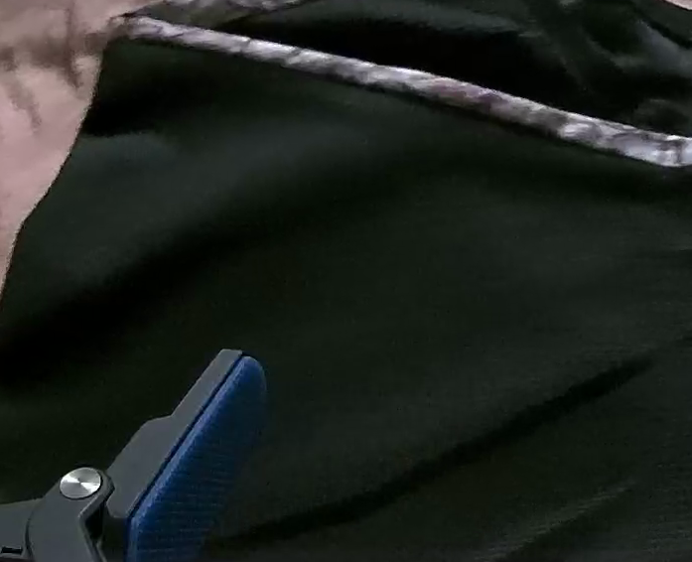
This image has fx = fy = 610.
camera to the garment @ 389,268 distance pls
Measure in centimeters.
18.1 cm
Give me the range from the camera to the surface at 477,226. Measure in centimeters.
18.8 cm
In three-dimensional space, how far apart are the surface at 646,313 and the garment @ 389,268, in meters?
0.081 m
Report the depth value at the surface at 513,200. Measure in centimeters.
19.4 cm
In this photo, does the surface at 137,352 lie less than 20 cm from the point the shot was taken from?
Yes
